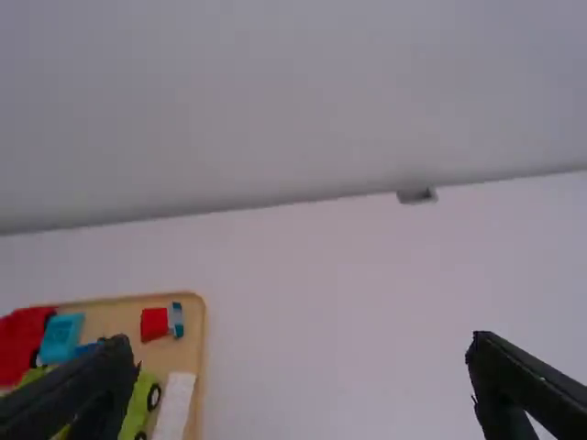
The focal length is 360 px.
Left or right: which way must the jaws travel to line up with the white bar? Left.
How far should the end effector advance along its axis to be level with the white bar? 7.7 inches.
What's the gripper-frame vertical offset between the gripper's line and the white bar? Down 11.1 inches.
